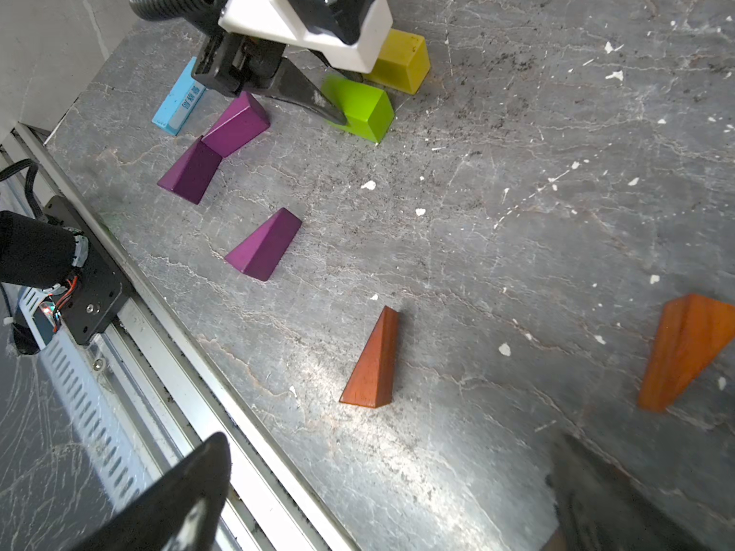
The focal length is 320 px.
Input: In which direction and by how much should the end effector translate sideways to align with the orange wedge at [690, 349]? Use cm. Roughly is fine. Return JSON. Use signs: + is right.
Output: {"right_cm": 14}
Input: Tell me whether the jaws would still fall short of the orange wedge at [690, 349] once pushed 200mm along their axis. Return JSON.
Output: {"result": false}
